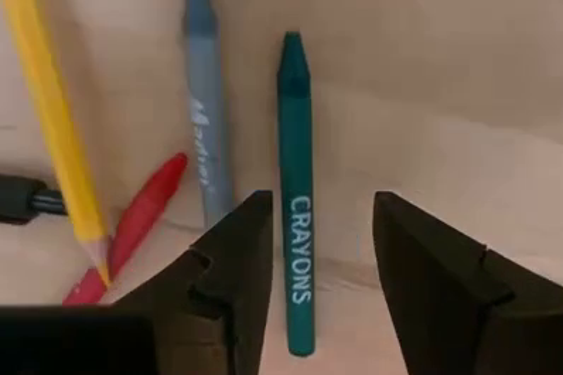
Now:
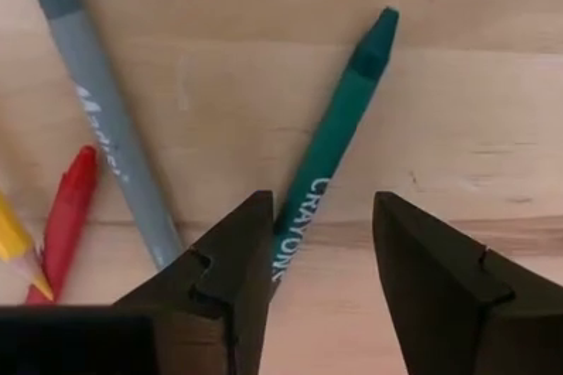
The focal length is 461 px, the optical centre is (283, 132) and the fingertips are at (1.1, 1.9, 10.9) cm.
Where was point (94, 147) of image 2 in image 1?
[187, 155]
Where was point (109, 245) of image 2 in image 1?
[172, 245]
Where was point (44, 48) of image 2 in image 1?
[171, 58]
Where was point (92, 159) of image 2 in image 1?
[182, 165]
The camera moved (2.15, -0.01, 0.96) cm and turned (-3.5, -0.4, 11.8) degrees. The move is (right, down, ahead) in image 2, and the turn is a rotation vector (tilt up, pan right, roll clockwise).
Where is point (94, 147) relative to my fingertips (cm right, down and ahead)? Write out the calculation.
Match in image 1: (187, 155)
Lens distortion: small
Corrected for the turn = (187, 155) rotated by (3.5, 0.4, -11.8) degrees = (194, 146)
Disparity in x = 194 - 94 = 100 px
Pixels from centre = 194 - 283 = -89 px
Depth = (focal length · move right - pixels from centre · move ahead) / disparity = (461 · 2.15 - (-89) · 0.96) / 100 = (991.15 - (-85.44)) / 100 = 1076.59 / 100 = 10.8 cm
Right of the camera = (x - centre x) · depth / focal length = (94 - 283) · 10.8 / 461 = -4.4 cm
Down from the camera = (y - centre y) · depth / focal length = (147 - 132) · 10.8 / 461 = 0.4 cm
From the fingertips = (right, down, depth) - fingertips = (-4.4, 0.4, 10.8) - (1.1, 1.9, 10.9) = (-5.5, -1.5, -0.1) cm
Would the fingertips close on that exact spot? no
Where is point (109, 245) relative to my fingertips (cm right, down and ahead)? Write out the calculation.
Match in image 1: (172, 245)
Lens distortion: small
Corrected for the turn = (172, 245) rotated by (3.5, 0.4, -11.8) degrees = (199, 235)
Disparity in x = 199 - 109 = 90 px
Pixels from centre = 199 - 283 = -84 px
Depth = (focal length · move right - pixels from centre · move ahead) / disparity = (461 · 2.15 - (-84) · 0.96) / 90 = (991.15 - (-80.64)) / 90 = 1071.79 / 90 = 11.9 cm
Right of the camera = (x - centre x) · depth / focal length = (109 - 283) · 11.9 / 461 = -4.5 cm
Down from the camera = (y - centre y) · depth / focal length = (245 - 132) · 11.9 / 461 = 2.9 cm
From the fingertips = (right, down, depth) - fingertips = (-4.5, 2.9, 11.9) - (1.1, 1.9, 10.9) = (-5.6, 1.0, 1.0) cm
Would the fingertips close on that exact spot? no
